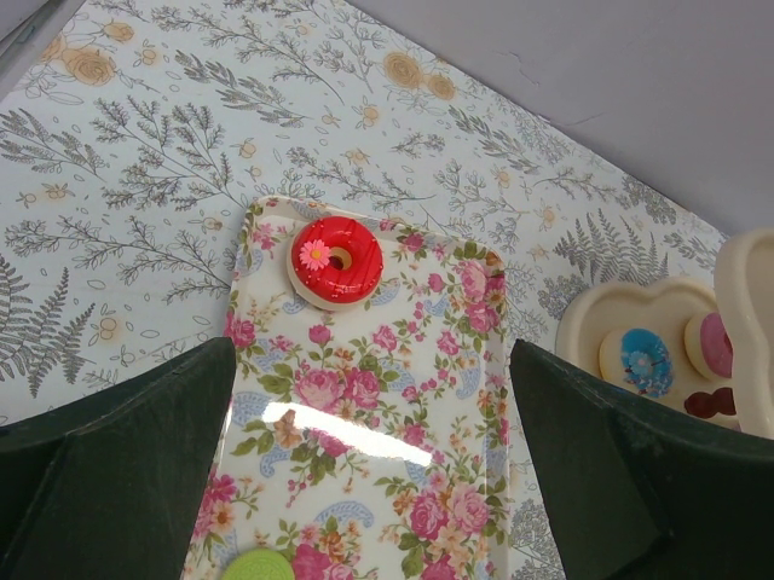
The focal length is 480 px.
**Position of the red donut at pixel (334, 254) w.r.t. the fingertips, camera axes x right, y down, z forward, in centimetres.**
(-2.8, -4.6, 17.9)

